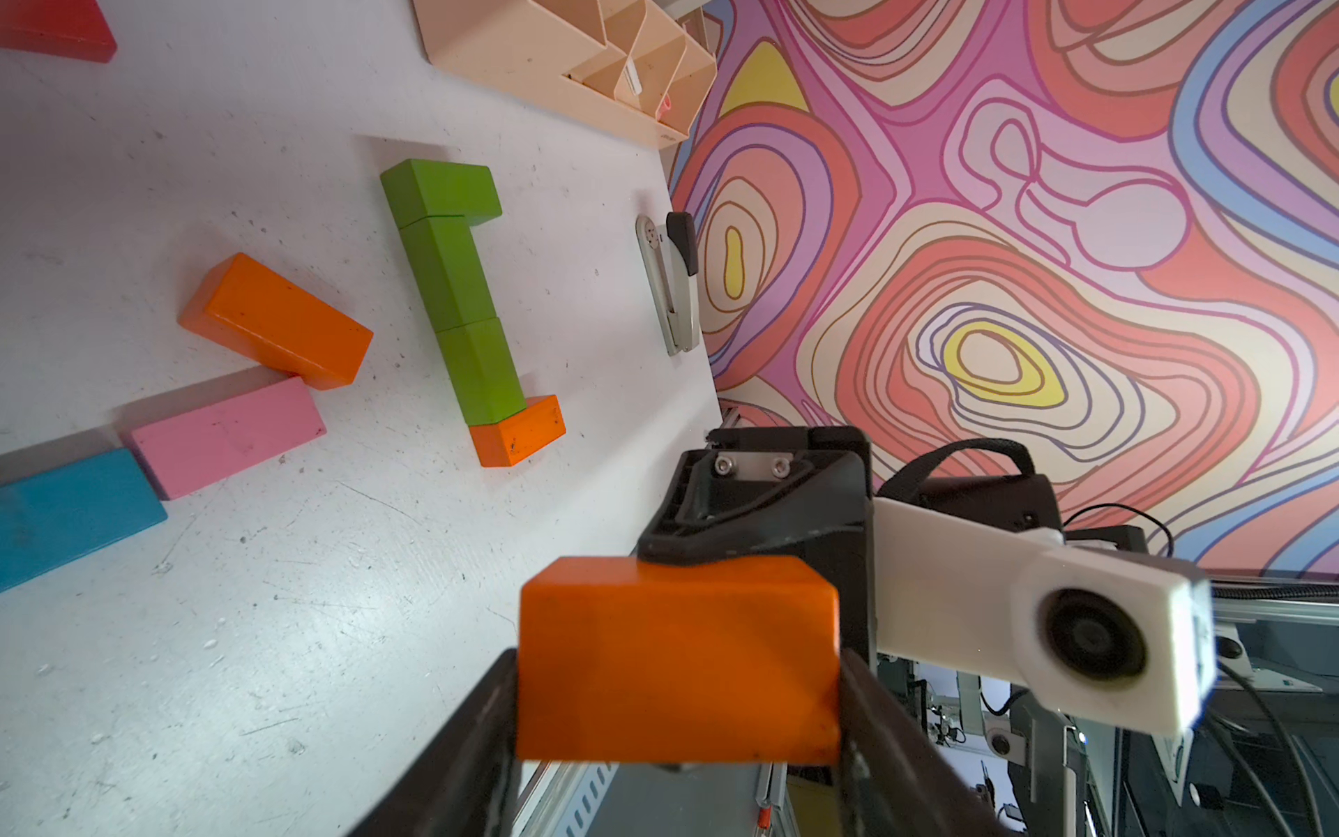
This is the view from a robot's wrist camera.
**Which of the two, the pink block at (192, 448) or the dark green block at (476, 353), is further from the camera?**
The dark green block, by depth.

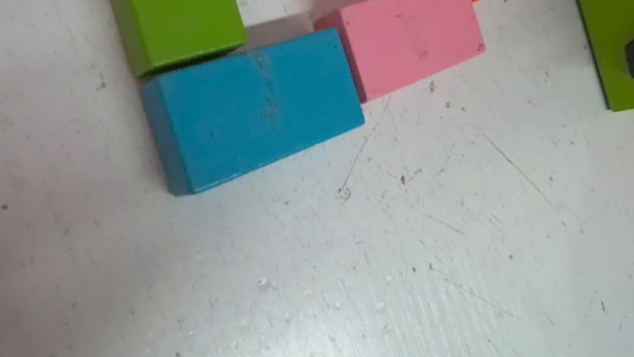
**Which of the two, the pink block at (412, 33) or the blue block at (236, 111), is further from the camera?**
The pink block, by depth.

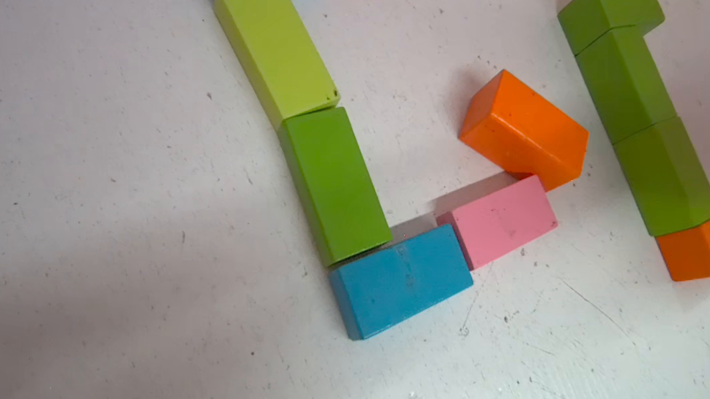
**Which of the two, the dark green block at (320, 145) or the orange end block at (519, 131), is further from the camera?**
The orange end block, by depth.

